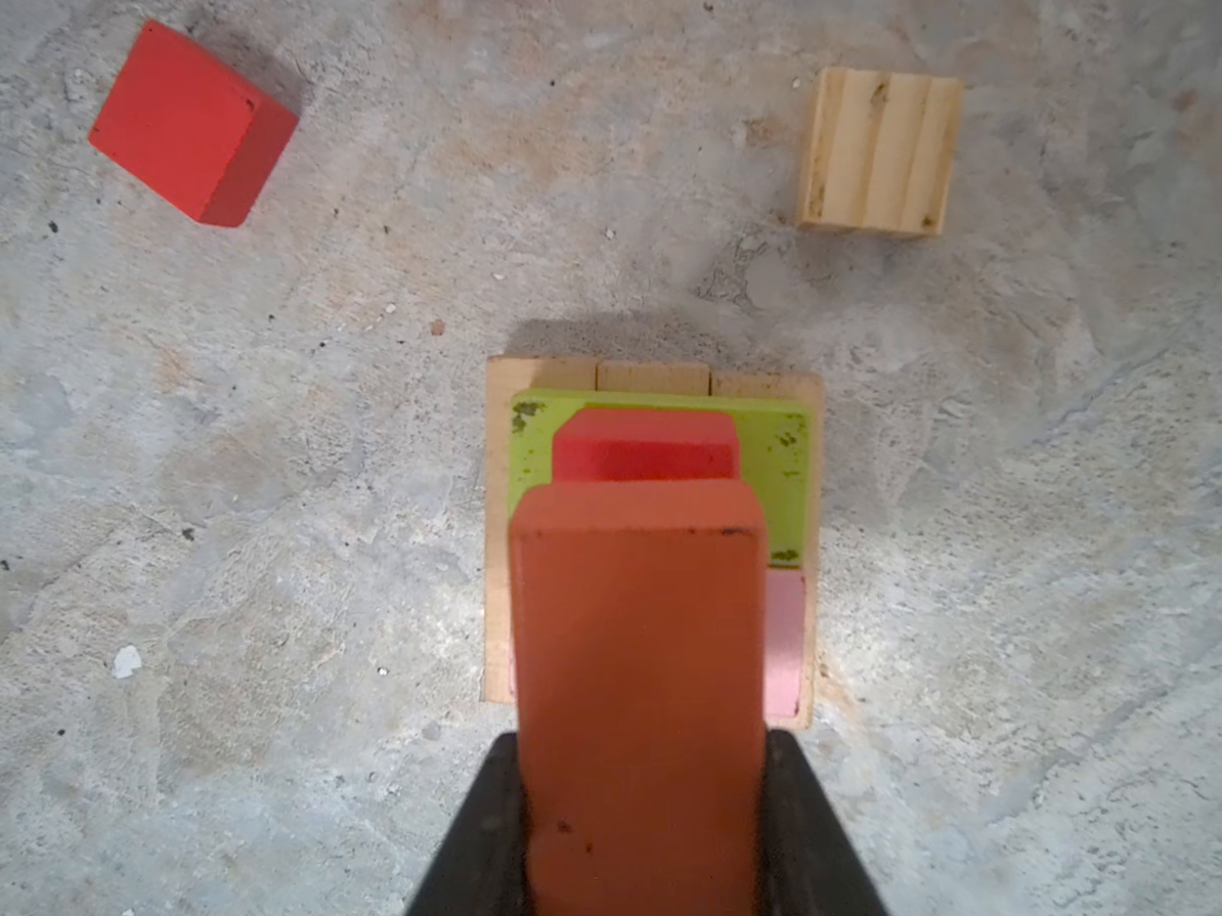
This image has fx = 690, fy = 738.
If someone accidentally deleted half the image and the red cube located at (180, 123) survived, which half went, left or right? right
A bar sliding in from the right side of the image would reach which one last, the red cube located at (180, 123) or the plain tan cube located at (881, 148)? the red cube
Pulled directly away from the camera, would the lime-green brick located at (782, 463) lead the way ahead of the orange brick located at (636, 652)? yes
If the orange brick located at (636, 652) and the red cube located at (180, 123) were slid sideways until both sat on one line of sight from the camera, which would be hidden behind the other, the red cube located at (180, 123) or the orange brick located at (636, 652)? the red cube
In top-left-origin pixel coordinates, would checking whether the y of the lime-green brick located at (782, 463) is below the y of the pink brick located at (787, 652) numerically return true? yes
